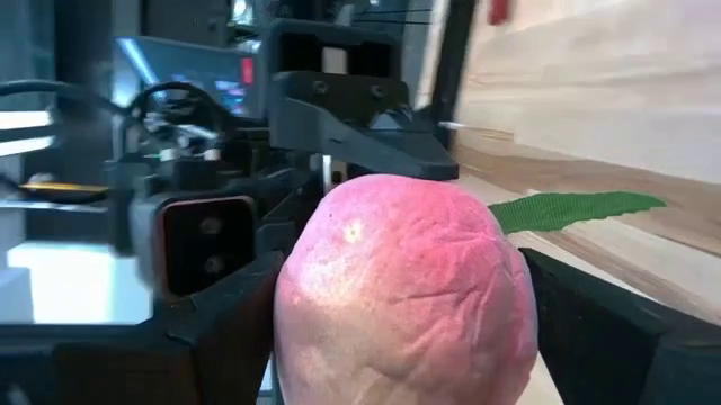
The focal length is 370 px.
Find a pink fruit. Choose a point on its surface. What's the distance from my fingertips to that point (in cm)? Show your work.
Where the fingertips would meet: pixel (402, 265), depth ≈ 10.9 cm
Pink fruit: pixel (407, 305), depth ≈ 7.7 cm
Forward = object depth - fingertip depth = 7.7 - 10.9 = -3.2 cm
Right of the fingertips ≈ -0.2 cm
Down from the fingertips ≈ 0.3 cm
Total distance = √(forward² + right² + down²) = √((-3.2)² + (-0.2)² + 0.3²) = 3.2 cm
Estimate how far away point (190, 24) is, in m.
3.036
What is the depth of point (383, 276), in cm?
7.9
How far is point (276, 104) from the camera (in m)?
0.162
